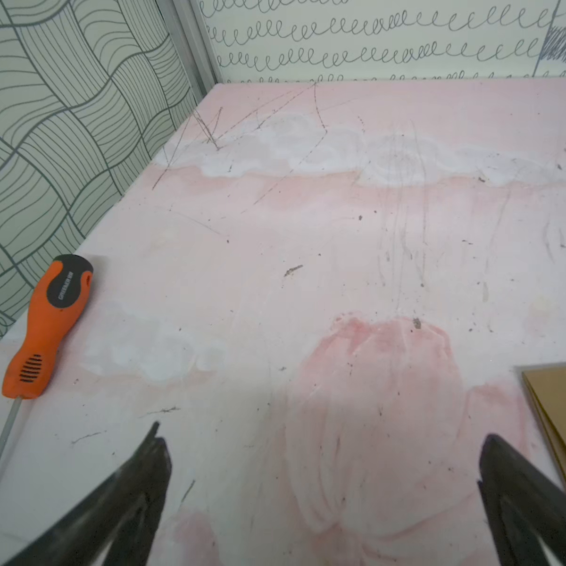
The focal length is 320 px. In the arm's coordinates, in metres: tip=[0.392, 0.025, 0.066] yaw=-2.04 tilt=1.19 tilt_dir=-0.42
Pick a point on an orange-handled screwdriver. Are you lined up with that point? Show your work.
Orange-handled screwdriver: pixel (59, 297)
Where the gripper would land if it went straight down: (339, 489)
Gap right in the picture ~ -0.163 m
Gap up in the picture ~ 0.090 m
Picture right, in the arm's axes = (cos(yaw), sin(yaw)) = (cos(-2.04), sin(-2.04)) = (-0.452, -0.892)
Picture up, in the arm's axes = (-sin(yaw), cos(yaw)) = (0.892, -0.452)
Move = gap right * picture right + gap up * picture up = -0.163 * (-0.452, -0.892) + 0.090 * (0.892, -0.452) = (0.154, 0.105) m
New position = tip + move = (0.392, 0.025) + (0.154, 0.105) = (0.546, 0.130) m
Distance to move = sqrt(0.154**2 + 0.105**2) = 0.186 m
Lined up (within 0.02 m)? 0.186 >= 0.02, so no
